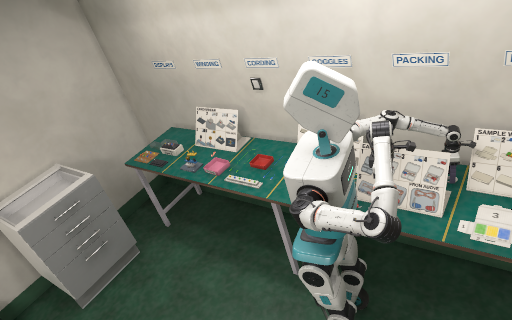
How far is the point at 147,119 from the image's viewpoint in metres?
3.496

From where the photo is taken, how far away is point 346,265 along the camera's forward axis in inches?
74.75

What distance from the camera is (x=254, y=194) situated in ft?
7.261

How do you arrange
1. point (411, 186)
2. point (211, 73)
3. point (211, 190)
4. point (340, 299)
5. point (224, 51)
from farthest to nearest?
point (211, 190) → point (211, 73) → point (224, 51) → point (411, 186) → point (340, 299)

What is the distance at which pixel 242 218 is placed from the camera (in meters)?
3.208

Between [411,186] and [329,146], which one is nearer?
[329,146]

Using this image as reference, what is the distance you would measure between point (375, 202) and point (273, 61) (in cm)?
144.5

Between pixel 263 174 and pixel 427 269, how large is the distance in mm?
1204

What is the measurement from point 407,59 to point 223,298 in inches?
75.25

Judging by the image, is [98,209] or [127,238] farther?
[127,238]

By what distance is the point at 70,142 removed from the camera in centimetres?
311.6

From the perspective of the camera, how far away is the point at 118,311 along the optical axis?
2731 mm

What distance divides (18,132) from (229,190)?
68.31 inches

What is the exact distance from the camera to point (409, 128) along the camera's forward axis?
5.702 ft

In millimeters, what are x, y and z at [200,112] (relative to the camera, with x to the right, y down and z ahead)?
(-425, -364, 2833)

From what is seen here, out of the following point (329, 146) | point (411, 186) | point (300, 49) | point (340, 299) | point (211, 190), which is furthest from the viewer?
point (211, 190)

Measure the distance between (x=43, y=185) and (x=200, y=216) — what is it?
4.253ft

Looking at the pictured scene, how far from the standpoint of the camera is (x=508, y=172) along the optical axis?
1.690m

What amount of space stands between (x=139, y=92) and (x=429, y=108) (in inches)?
94.82

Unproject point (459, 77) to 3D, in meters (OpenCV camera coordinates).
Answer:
(0.944, -0.383, 1.715)

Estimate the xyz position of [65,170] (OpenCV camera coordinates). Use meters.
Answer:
(-1.523, 0.084, 2.957)

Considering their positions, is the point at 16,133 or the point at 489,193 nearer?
the point at 489,193

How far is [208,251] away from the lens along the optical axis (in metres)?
2.991
